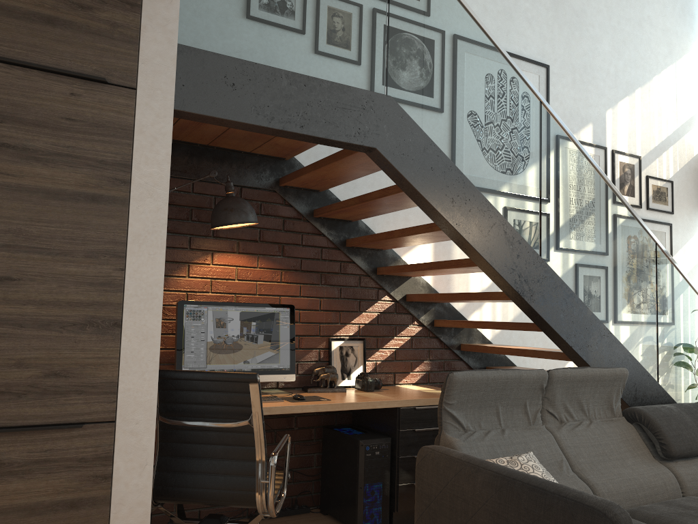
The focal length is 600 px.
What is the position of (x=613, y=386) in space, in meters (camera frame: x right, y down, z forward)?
(1.46, 0.69, 3.34)

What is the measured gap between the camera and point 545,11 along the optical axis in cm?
522

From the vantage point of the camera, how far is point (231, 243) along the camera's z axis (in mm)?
3689

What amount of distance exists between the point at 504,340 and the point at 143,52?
3.52m

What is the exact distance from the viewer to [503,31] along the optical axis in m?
4.95

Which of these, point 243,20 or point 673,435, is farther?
point 673,435

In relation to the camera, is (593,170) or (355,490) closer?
(355,490)

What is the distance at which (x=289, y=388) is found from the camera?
3835mm

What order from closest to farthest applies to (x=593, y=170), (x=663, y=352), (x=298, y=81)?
1. (x=298, y=81)
2. (x=593, y=170)
3. (x=663, y=352)

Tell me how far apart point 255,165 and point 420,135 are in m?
1.26

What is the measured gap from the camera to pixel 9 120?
193cm

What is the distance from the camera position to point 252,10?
2593 millimetres

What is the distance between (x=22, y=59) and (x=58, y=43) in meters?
0.13

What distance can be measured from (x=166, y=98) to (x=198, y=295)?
161 centimetres

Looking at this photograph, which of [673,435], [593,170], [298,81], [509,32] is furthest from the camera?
[509,32]

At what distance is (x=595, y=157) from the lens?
17.7ft

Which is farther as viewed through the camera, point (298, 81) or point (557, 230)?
point (557, 230)

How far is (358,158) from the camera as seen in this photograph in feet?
10.3

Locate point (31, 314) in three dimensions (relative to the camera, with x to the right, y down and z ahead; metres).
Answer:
(-1.01, 0.17, 1.93)

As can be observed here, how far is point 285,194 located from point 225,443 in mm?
1834

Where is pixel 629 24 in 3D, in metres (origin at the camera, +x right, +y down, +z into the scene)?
(2.69, -2.27, 5.80)

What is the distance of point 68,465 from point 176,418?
552mm

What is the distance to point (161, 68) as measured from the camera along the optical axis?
2180 mm
